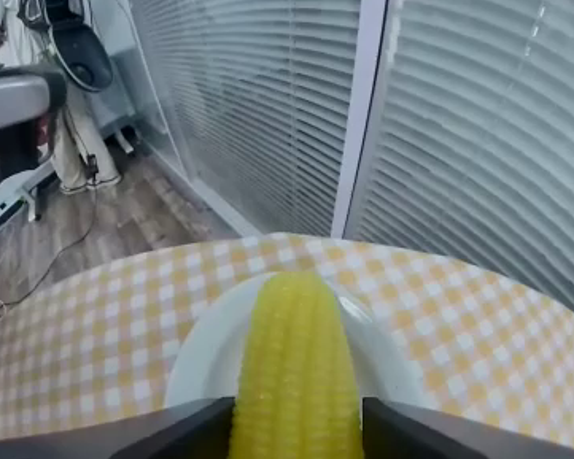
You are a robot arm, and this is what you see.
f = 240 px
Query: i need the depth for the spot at (182,334)
a) 12 inches b) 6 inches c) 26 inches
Result: b
Query: Could you work out the distance between the spot at (182,334) and the spot at (127,250)?
a) 53 inches b) 15 inches c) 28 inches
Result: a
Query: More than 24 inches between the camera and the spot at (145,223)?
a) No b) Yes
Result: b
Query: Work out how far the spot at (232,221) is from the camera's viewpoint.
a) 46 inches b) 82 inches
Result: a
Query: Find the distance between the spot at (328,388) and the camera. Give it in inches. Roughly is fine.
Result: 3 inches.
